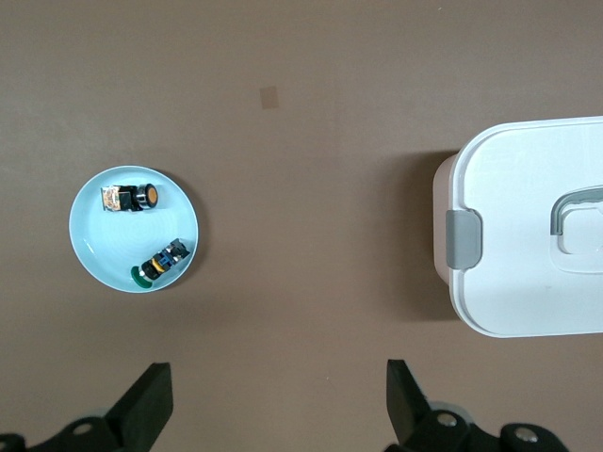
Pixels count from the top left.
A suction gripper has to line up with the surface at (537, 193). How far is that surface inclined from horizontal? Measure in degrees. 1
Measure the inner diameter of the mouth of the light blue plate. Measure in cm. 17.4
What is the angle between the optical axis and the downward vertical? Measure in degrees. 8
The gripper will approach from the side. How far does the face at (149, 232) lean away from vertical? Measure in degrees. 89
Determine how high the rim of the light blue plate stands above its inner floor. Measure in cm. 1.5
